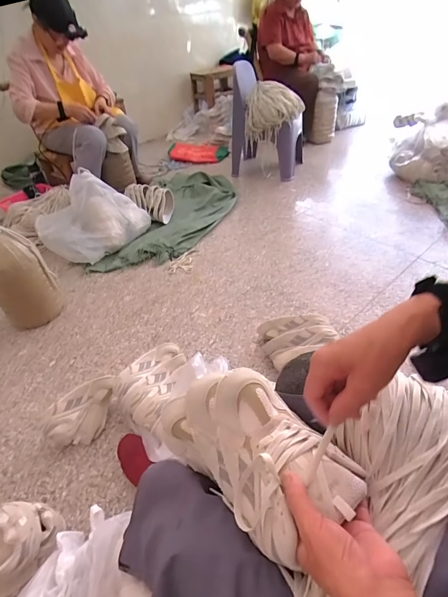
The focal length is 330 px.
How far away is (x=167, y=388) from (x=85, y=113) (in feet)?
5.041

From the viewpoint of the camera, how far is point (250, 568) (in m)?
0.341

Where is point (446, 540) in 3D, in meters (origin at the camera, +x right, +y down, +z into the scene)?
(0.197, 0.214, 0.291)

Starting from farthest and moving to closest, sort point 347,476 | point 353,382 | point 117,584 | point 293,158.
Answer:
1. point 293,158
2. point 117,584
3. point 347,476
4. point 353,382

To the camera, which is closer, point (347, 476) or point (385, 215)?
point (347, 476)

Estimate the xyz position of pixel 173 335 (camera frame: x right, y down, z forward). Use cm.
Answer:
(-17.3, 12.8, 113.0)

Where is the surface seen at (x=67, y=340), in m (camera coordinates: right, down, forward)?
(-0.548, 0.149, 1.153)

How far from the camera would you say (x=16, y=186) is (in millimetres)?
2166

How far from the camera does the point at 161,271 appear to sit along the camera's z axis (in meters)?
1.412

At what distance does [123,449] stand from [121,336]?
440mm

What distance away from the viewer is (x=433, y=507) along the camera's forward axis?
32.0cm

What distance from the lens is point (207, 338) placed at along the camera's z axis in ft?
3.629

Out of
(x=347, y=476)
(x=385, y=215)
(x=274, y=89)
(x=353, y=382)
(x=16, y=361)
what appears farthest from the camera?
(x=274, y=89)

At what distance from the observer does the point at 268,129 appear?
6.187ft

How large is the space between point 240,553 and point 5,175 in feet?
8.302

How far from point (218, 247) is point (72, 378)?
0.831 m

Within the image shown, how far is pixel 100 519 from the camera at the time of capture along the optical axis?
0.603 metres

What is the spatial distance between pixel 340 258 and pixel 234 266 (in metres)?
0.446

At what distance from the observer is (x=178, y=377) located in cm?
90.3

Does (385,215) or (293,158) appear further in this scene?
(293,158)

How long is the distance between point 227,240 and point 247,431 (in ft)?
4.094

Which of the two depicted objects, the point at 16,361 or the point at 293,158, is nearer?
the point at 16,361

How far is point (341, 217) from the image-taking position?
161.8cm
